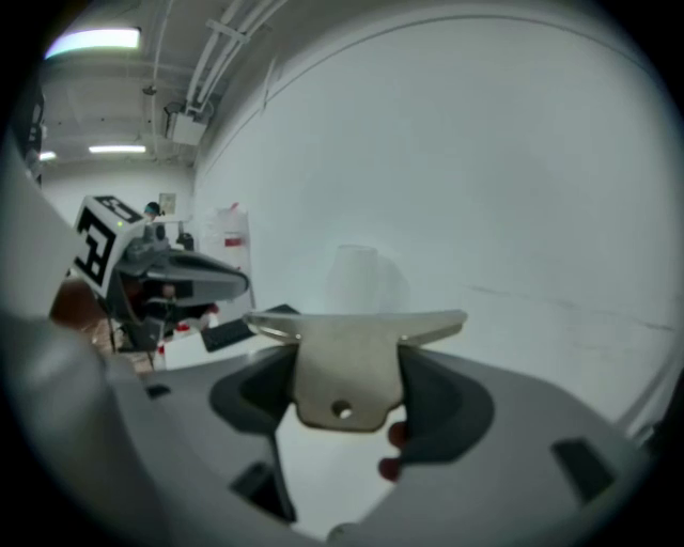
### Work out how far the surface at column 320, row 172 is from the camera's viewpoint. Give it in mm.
589 millimetres

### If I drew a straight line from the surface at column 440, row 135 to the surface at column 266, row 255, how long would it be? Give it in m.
0.977 metres

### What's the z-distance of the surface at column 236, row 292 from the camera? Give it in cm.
15.4 centimetres

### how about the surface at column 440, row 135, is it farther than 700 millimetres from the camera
No

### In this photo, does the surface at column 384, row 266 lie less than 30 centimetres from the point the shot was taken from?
No

